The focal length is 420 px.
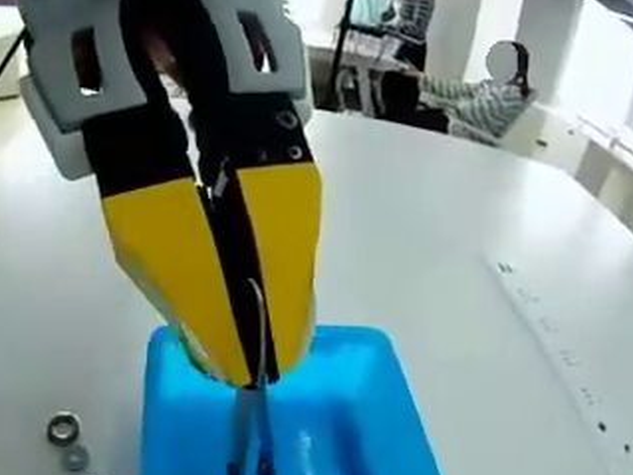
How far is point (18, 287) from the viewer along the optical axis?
0.827ft

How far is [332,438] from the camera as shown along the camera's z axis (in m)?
0.210

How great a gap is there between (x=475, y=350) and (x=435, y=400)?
0.071 metres

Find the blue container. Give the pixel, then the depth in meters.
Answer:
[383,432], 0.191 meters

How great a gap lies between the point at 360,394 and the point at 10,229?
33.0cm

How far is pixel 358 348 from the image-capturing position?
0.217m

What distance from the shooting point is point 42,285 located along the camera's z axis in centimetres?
26.0

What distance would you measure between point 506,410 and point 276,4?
277mm

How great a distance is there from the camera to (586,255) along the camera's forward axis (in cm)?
53.8

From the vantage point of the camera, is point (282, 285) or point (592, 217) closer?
point (282, 285)

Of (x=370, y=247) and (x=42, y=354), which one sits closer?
(x=42, y=354)

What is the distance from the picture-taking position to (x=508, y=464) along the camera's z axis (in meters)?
0.219

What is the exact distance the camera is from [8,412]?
0.559 feet

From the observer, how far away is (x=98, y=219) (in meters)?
0.345

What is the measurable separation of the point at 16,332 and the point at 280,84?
237 mm

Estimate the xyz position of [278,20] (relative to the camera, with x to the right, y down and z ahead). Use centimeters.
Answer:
(-0.9, -6.7, 11.6)

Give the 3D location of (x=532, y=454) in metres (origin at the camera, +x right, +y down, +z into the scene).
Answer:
(0.153, 0.134, 0.229)

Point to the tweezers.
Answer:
(253,440)
